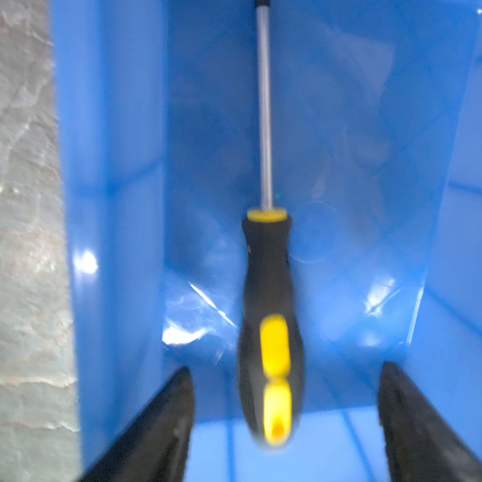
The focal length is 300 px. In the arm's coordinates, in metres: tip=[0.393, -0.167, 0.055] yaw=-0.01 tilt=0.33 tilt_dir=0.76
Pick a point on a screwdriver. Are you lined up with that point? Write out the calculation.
Screwdriver: at (269, 382)
Spot straight below the gripper: (278, 374)
Offset right in the picture ≈ -0.003 m
Offset up in the picture ≈ -0.002 m
Picture right, in the arm's axes = (cos(yaw), sin(yaw)) = (cos(-0.01), sin(-0.01)) = (1.000, -0.010)
Picture up, in the arm's axes = (-sin(yaw), cos(yaw)) = (0.010, 1.000)
Move = offset right · picture right + offset up · picture up = -0.003 · (1.000, -0.010) + (-0.002) · (0.010, 1.000) = (-0.003, -0.002) m
Goal = tip + move = (0.393, -0.167) + (-0.003, -0.002) = (0.390, -0.169) m
Length of the move = √((-0.003)² + (-0.002)²) = 0.004 m
Lined up (within 0.02 m)? 0.004 < 0.02, so yes
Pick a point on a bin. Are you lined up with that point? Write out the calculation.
Bin: at (466, 79)
Spot straight below the gripper: (278, 374)
Offset right in the picture ≈ 0.088 m
Offset up in the picture ≈ 0.093 m
Picture right, in the arm's axes = (cos(yaw), sin(yaw)) = (cos(-0.01), sin(-0.01)) = (1.000, -0.010)
Picture up, in the arm's axes = (-sin(yaw), cos(yaw)) = (0.010, 1.000)
Move = offset right · picture right + offset up · picture up = 0.088 · (1.000, -0.010) + 0.093 · (0.010, 1.000) = (0.089, 0.092) m
Goal = tip + move = (0.393, -0.167) + (0.089, 0.092) = (0.482, -0.075) m
Length of the move = √(0.089² + 0.092²) = 0.128 m
Lined up (within 0.02 m)? 0.128 ≥ 0.02, so no
